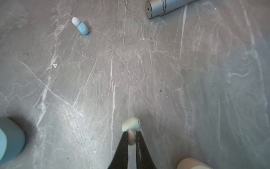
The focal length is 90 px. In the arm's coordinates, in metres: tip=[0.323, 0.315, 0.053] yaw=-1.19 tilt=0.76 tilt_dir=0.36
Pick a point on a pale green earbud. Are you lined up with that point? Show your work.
Pale green earbud: at (131, 124)
Going straight down, the gripper lands at: (130, 135)
Error right in the picture: about 0.001 m
Error up in the picture: about 0.010 m
Picture right, in the arm's axes = (cos(yaw), sin(yaw)) = (cos(-1.19), sin(-1.19)) = (0.372, -0.928)
Picture up, in the arm's axes = (-sin(yaw), cos(yaw)) = (0.928, 0.372)
Move = error right * picture right + error up * picture up = 0.001 * (0.372, -0.928) + 0.010 * (0.928, 0.372) = (0.010, 0.003) m
Goal = tip + move = (0.323, 0.315) + (0.010, 0.003) = (0.333, 0.318) m
Length of the move = sqrt(0.010^2 + 0.003^2) = 0.010 m
Lined up (within 0.02 m)? 0.010 < 0.02, so yes
